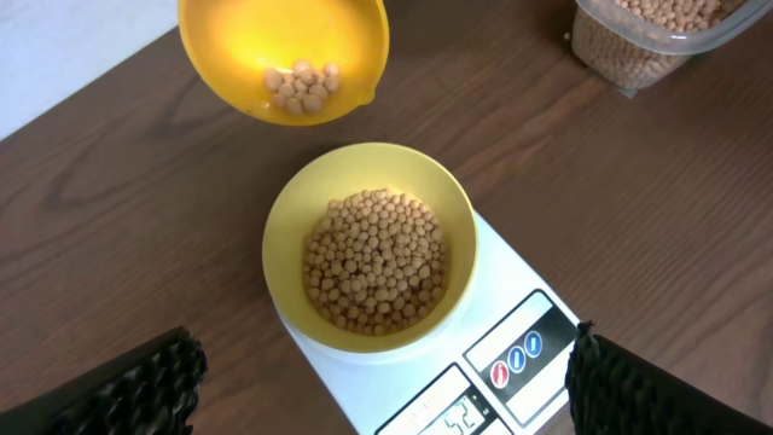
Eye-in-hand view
> Does the end effector need a leftward or rightward shift to align with the white scale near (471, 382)?
Right.
> How far laterally do the gripper fingers have to travel to be aligned with the bowl near (371, 167)?
1.1 cm to the left.
> In the camera on the hand, the white scale is how much up or down from the gripper center line?
12.8 cm down.
> Camera distance of the white scale?
24.4 cm.
